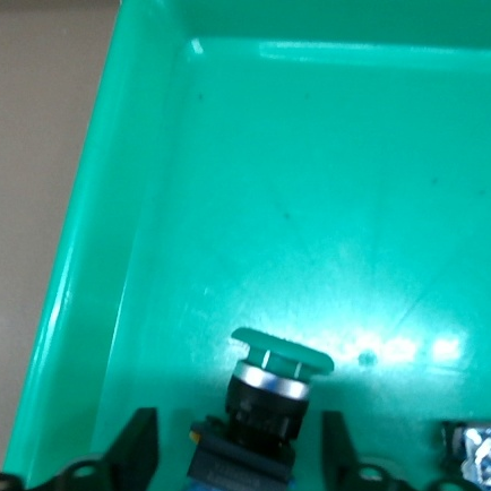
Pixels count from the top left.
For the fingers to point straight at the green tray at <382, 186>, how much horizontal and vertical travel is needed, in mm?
Approximately 60 millimetres to the right and 94 millimetres up.
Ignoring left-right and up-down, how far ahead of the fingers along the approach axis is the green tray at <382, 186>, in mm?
Looks like 39 millimetres.
